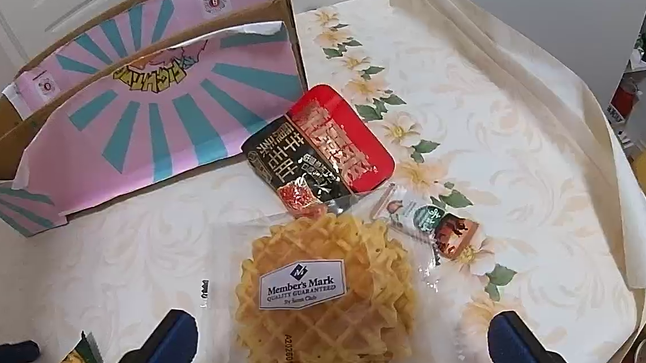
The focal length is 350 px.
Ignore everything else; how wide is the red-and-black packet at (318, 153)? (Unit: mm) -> About 67 millimeters
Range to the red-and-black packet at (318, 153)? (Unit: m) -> About 0.200 meters
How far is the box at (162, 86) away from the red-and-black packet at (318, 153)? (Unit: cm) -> About 10.3 centimeters
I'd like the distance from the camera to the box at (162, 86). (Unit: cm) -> About 17.5 centimeters
